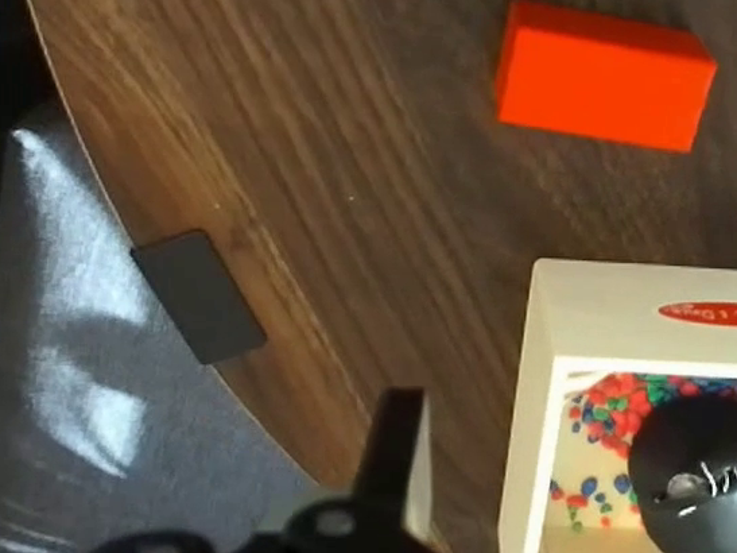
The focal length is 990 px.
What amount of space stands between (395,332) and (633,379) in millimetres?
91

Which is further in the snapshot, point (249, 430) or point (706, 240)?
point (249, 430)

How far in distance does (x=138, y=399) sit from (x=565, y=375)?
2.990 ft

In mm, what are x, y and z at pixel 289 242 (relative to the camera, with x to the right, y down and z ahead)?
(-26, -12, 345)

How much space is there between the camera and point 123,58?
317mm

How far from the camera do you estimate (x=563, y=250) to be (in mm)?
342

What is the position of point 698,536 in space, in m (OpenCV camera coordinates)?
(0.112, 0.089, 0.324)

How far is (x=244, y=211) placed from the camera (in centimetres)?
34.0

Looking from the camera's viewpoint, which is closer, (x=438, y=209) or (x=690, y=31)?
(x=690, y=31)

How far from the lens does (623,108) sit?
0.28 metres

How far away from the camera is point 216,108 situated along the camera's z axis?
0.32 metres

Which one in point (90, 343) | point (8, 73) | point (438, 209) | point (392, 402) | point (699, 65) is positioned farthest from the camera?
point (8, 73)

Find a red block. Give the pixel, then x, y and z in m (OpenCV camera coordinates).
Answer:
(606,80), at (0.069, -0.056, 0.278)

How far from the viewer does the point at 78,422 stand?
1166mm

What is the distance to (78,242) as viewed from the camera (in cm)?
107.4

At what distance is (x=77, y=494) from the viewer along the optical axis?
1.22 m

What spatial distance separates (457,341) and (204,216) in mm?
100

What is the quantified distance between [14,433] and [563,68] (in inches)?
41.07
